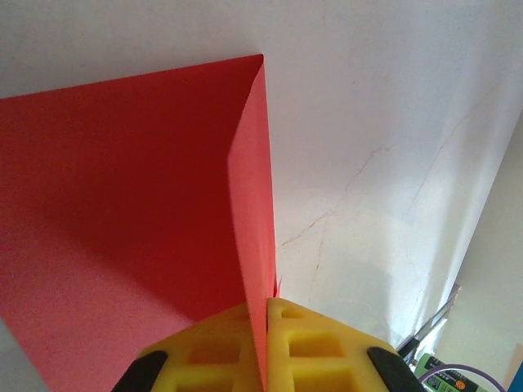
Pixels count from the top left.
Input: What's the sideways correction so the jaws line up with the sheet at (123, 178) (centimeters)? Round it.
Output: left by 4 cm
